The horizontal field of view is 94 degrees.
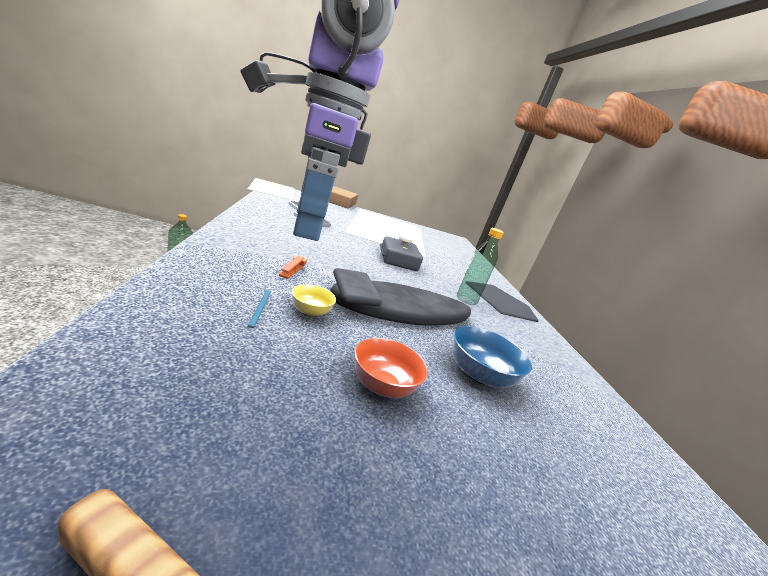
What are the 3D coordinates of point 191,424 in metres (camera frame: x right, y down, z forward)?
(-0.203, 0.144, 0.376)

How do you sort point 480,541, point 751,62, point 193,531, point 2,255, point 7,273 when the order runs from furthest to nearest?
point 2,255 → point 7,273 → point 751,62 → point 480,541 → point 193,531

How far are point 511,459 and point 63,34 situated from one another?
3.141m

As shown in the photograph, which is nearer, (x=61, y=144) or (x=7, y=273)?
(x=7, y=273)

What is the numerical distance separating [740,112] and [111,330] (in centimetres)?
139.2

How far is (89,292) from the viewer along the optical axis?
5.410 ft

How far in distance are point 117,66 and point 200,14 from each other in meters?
0.612

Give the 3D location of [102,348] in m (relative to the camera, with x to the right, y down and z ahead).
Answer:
(-0.341, 0.073, 0.432)

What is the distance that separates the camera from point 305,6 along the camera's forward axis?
214.2cm

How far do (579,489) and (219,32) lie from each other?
2.779 meters

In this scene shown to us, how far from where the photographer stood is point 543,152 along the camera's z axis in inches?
90.84

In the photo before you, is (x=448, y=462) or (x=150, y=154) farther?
(x=150, y=154)

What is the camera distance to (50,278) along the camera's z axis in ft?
5.431

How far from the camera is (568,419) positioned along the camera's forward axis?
594 millimetres

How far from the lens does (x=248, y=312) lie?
59.4 cm

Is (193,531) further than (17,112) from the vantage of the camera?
No

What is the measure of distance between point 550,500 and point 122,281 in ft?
6.796

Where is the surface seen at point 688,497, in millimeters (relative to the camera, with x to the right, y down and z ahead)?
(435, 299, 508)

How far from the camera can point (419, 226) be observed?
162.2 centimetres

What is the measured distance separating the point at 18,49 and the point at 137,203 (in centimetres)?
100.6

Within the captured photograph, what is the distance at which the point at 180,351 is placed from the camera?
1.531ft

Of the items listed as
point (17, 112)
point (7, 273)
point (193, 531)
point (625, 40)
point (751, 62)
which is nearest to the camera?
point (193, 531)

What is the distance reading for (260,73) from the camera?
37.3 cm
